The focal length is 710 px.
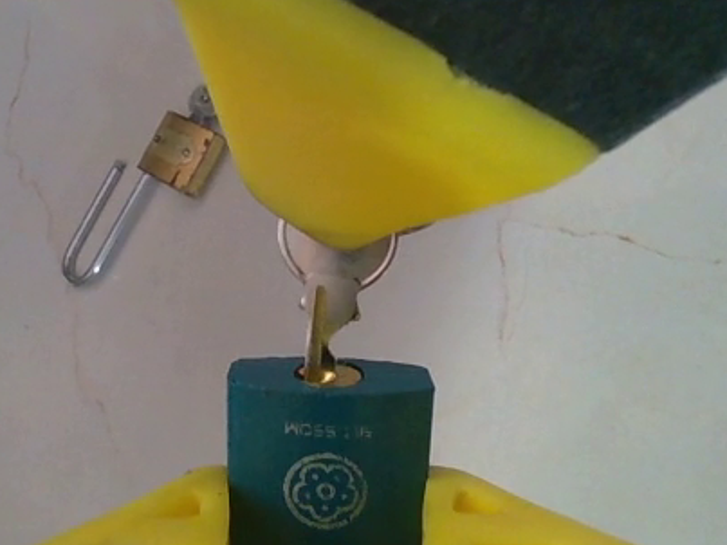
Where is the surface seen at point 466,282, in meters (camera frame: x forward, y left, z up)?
(0.216, -0.031, -0.003)

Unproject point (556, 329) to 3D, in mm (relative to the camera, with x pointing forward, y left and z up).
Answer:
(203, -54, -16)

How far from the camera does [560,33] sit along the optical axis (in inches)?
1.82

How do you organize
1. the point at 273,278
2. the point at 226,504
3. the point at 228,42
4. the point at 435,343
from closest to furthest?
the point at 228,42
the point at 226,504
the point at 435,343
the point at 273,278

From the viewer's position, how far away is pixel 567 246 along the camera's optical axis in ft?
0.679

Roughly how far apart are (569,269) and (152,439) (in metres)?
0.151

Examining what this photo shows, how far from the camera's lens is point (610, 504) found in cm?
18.7

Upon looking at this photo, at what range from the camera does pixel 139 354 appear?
10.15 inches

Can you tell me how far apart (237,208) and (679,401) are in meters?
0.155

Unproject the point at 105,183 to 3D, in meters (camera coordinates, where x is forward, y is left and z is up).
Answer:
(0.284, 0.106, 0.037)

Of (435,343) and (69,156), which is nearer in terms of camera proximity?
(435,343)

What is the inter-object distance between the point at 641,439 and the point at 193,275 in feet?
0.511

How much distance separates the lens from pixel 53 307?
11.06 inches

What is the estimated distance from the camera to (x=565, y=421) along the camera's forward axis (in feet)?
0.644

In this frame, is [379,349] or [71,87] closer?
[379,349]

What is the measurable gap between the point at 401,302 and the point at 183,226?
3.69 inches

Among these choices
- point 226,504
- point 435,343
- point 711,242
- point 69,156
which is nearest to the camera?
point 226,504

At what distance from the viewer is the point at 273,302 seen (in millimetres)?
241

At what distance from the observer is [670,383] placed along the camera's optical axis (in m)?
0.189

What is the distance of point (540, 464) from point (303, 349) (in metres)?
0.081

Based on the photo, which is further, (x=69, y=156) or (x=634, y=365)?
(x=69, y=156)

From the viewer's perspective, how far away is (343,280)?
86 millimetres
